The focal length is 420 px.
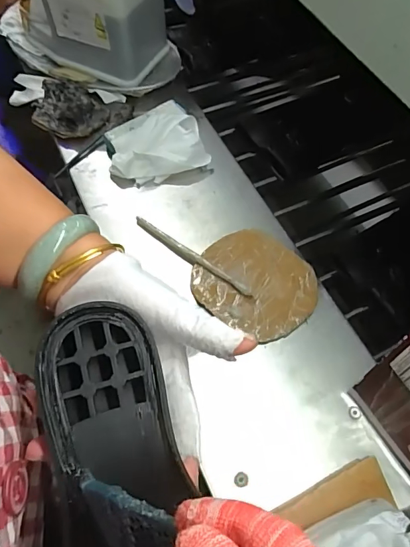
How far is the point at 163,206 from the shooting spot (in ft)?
2.022

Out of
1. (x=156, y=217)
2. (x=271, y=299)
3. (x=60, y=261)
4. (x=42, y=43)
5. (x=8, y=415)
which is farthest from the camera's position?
(x=42, y=43)

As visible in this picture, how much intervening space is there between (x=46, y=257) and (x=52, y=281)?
1.5 centimetres

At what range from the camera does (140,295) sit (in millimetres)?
247

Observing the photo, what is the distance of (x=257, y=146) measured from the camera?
70.1 centimetres

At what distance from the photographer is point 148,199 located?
0.624 m

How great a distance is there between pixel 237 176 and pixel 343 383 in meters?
0.340

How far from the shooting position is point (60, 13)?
25.46 inches

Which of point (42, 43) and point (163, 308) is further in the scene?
point (42, 43)

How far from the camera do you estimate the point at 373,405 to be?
1.480 ft

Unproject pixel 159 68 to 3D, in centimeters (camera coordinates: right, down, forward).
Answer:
(-7.9, -36.5, 73.6)

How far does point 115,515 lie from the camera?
0.197 m

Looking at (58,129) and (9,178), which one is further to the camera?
(58,129)

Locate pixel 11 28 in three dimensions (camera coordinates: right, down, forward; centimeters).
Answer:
(-34.3, -43.9, 75.4)

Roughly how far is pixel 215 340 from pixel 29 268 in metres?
0.125

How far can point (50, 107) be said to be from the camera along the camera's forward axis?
0.663m

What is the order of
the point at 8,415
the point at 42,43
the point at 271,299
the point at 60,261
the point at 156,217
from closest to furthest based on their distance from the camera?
the point at 8,415 < the point at 60,261 < the point at 271,299 < the point at 156,217 < the point at 42,43

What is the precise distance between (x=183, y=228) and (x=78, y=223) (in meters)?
0.323

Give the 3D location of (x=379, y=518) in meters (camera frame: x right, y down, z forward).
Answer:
(0.157, 0.219, 0.375)

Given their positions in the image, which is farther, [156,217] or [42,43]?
[42,43]

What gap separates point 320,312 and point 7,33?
0.724m

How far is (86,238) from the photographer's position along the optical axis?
0.279 m

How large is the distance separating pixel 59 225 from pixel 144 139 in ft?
1.320
